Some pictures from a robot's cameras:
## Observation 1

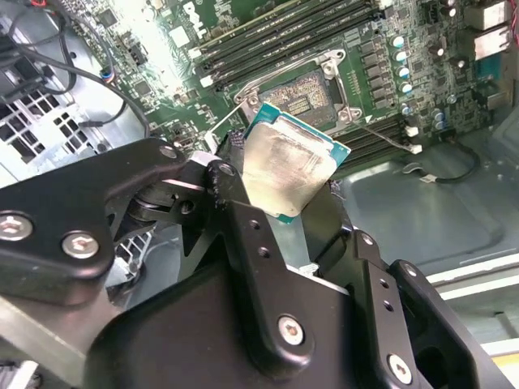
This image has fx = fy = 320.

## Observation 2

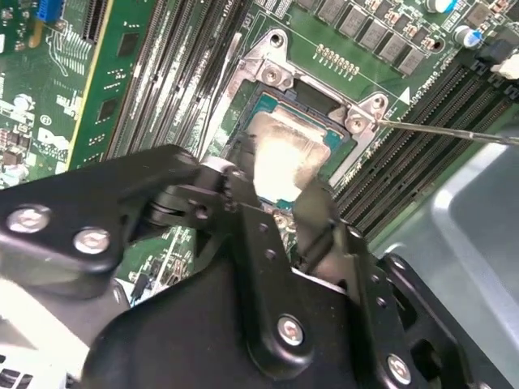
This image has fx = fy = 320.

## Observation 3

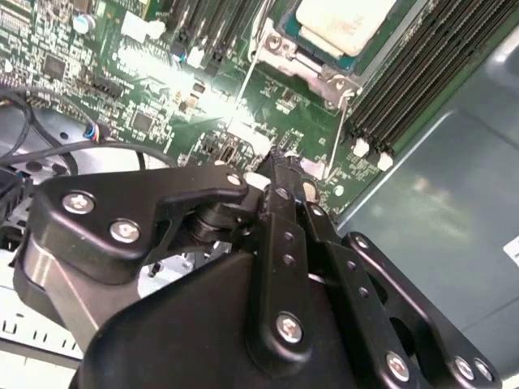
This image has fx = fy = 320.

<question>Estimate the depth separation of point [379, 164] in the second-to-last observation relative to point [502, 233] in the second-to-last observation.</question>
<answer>2.7 cm</answer>
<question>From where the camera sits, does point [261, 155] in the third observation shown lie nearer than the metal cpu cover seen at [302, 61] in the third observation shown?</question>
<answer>no</answer>
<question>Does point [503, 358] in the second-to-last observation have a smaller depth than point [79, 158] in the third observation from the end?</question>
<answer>yes</answer>
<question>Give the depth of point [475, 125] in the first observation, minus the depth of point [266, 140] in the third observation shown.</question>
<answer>8.0 cm</answer>
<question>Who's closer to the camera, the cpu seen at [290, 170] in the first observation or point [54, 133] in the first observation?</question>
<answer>the cpu seen at [290, 170] in the first observation</answer>
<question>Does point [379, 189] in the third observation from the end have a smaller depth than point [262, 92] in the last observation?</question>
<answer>no</answer>
